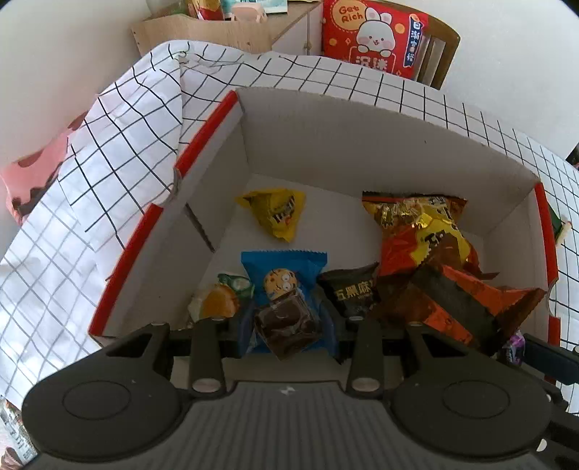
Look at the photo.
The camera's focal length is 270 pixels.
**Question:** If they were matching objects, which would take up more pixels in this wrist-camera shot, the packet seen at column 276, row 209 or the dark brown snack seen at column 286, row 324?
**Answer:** The dark brown snack

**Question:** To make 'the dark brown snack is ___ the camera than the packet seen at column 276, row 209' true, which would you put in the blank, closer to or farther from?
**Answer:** Closer to

